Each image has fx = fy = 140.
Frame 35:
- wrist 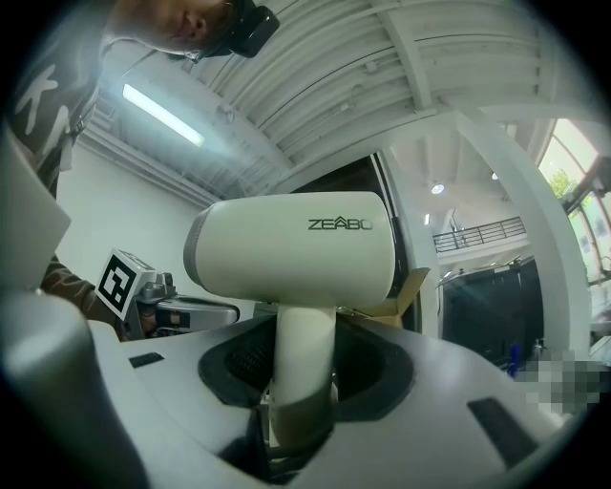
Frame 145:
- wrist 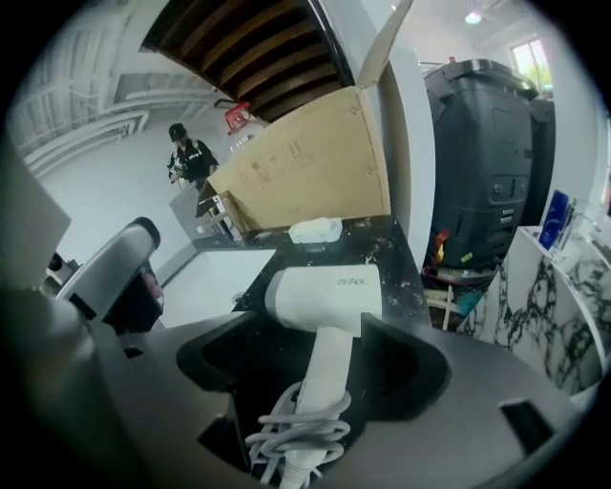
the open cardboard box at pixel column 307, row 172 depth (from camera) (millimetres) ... 322
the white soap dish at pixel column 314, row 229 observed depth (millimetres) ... 329
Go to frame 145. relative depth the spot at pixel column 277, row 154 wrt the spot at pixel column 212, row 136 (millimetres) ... -1966
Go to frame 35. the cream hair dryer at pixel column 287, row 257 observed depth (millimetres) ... 72
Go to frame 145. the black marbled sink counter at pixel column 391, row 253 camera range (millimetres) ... 229
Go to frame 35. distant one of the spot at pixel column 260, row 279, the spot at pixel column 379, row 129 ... spot at pixel column 379, row 129
